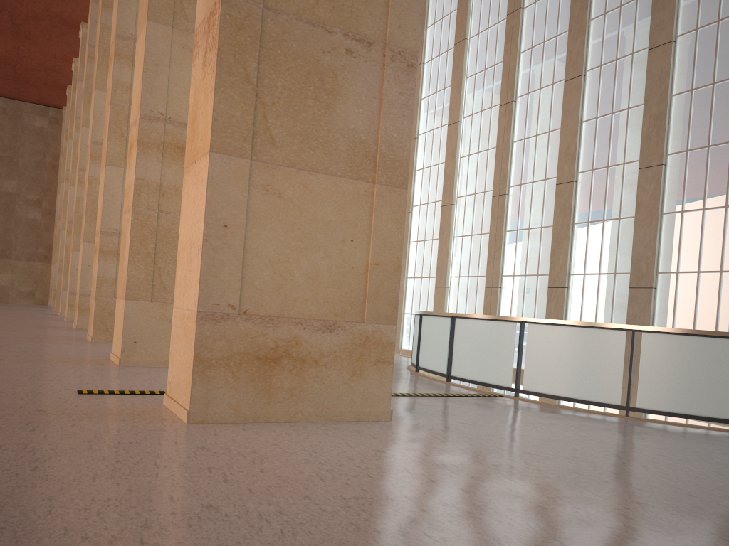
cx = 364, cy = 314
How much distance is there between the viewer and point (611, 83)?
19751mm

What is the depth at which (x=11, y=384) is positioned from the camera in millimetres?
10184

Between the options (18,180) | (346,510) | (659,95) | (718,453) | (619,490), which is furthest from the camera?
(18,180)

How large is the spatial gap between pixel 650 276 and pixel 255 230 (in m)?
13.4

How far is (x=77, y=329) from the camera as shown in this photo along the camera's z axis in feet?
83.7

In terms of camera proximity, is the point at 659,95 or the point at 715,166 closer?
the point at 715,166

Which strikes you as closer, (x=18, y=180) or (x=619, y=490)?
(x=619, y=490)

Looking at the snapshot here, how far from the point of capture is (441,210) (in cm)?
2750

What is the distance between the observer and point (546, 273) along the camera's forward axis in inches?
854

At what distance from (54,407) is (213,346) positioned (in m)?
2.39

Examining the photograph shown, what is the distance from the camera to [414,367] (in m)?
19.4

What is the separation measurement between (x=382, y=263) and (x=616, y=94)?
14.0 meters

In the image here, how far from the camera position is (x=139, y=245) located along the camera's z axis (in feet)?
46.0

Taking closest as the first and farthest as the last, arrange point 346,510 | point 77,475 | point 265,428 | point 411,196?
point 346,510, point 77,475, point 265,428, point 411,196

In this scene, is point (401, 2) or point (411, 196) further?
point (411, 196)

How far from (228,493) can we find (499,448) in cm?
402

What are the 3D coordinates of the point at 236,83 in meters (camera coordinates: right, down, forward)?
(-1.67, -3.02, 8.24)

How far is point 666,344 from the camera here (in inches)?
462

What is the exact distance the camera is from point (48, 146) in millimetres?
55028

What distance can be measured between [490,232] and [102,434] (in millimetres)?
19325

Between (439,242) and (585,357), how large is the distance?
15176mm

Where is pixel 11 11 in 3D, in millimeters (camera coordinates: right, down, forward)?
(-20355, -17486, 36279)

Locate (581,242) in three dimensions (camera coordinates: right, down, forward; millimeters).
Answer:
(7026, -2342, 20417)
